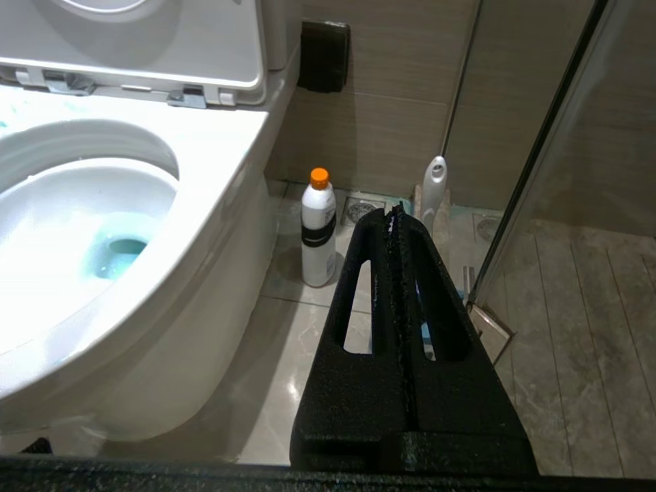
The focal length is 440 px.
depth from camera for pixel <466, 139> -> roughly 88.4 cm
how far is it the orange cap at <319, 179> to pixel <475, 117> -> roughly 35.1 cm
Compare the depth of pixel <226, 349> and pixel <64, 191>. Which is farther? -> pixel <226, 349>
Give me the range from the camera to the orange cap at <319, 179>. -> roughly 73.8 cm
Pixel <475, 117> or pixel <285, 128>: which one is farther away from the camera? -> pixel <285, 128>
